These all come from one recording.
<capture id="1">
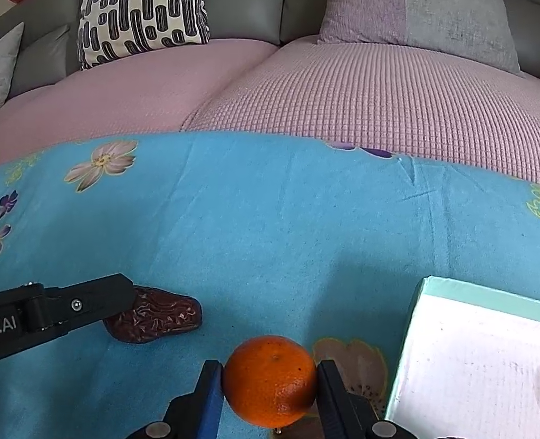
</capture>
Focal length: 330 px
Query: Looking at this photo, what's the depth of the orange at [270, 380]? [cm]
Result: 9.7
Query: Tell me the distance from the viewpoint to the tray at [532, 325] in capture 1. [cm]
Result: 12.1
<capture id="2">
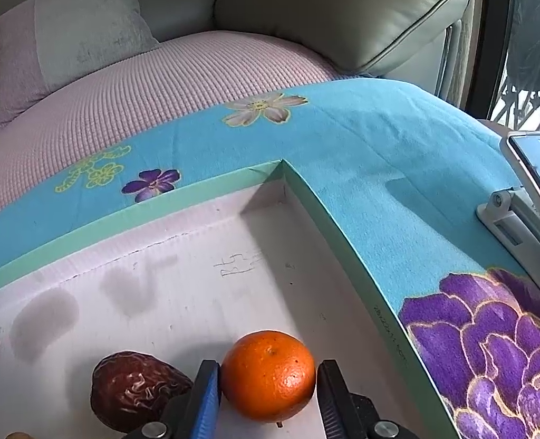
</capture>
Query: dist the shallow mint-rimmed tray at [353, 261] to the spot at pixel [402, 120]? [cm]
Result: 19.5
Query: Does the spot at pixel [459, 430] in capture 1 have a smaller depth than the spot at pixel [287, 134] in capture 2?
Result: Yes.
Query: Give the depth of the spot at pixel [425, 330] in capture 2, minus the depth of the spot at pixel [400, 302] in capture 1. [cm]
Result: -3.0
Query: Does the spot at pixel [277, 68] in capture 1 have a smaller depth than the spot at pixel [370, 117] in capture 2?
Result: No.
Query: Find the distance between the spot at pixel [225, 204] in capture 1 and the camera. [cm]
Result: 22.8
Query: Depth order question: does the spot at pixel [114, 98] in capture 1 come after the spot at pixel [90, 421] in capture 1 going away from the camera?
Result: Yes.
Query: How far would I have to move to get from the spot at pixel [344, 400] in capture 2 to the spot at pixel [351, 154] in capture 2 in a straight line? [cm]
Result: 19.1
